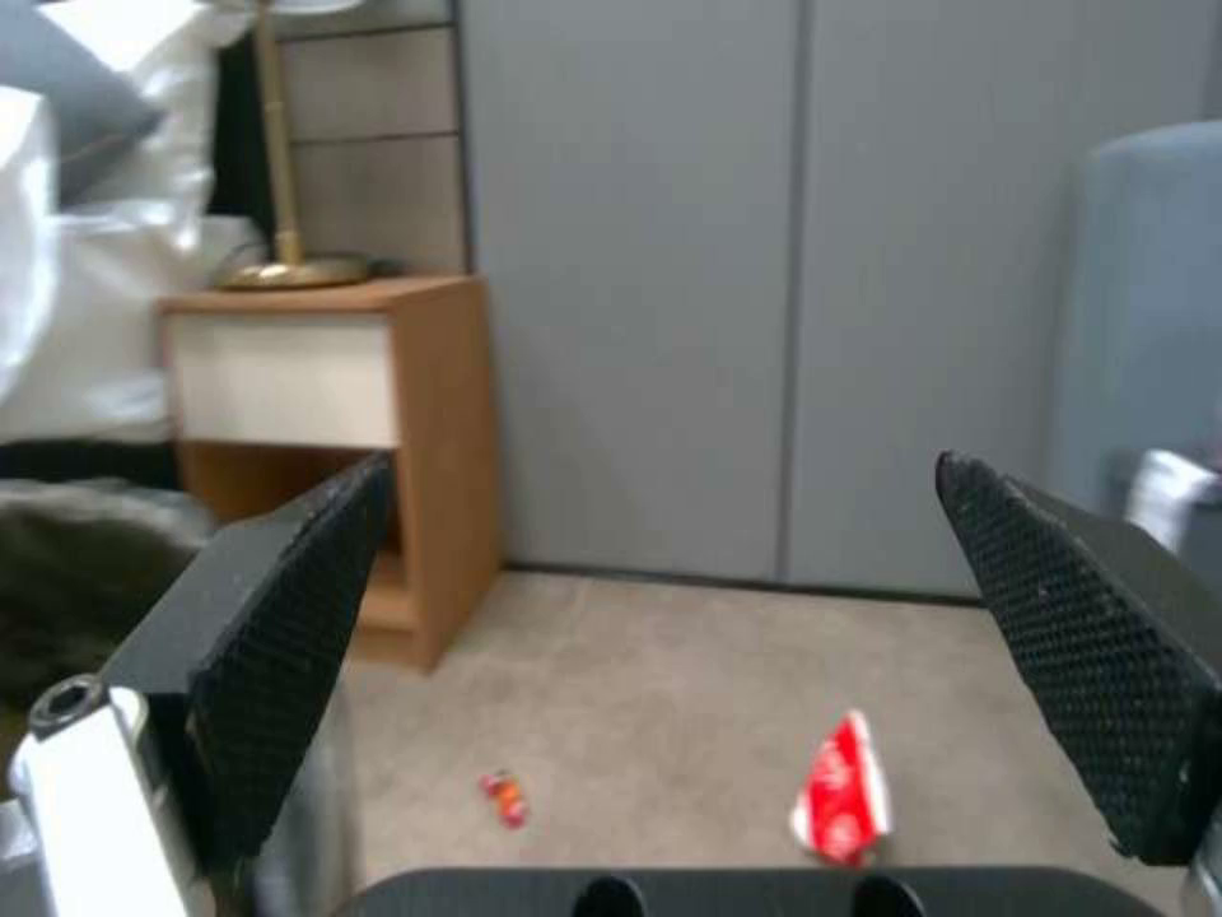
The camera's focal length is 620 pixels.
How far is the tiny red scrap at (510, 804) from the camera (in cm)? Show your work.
Actual size ~ 7.2 cm
Endpoints: (493, 774), (522, 825)
Size in the image = sqrt((522 - 493)**2 + (825 - 774)**2) = 59 px
Distance = focal length * actual size / size in the image = 620 * 7.2 / 59 = 75.7 cm
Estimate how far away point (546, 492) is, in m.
1.250
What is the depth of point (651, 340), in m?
1.125
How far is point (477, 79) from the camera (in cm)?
107.4
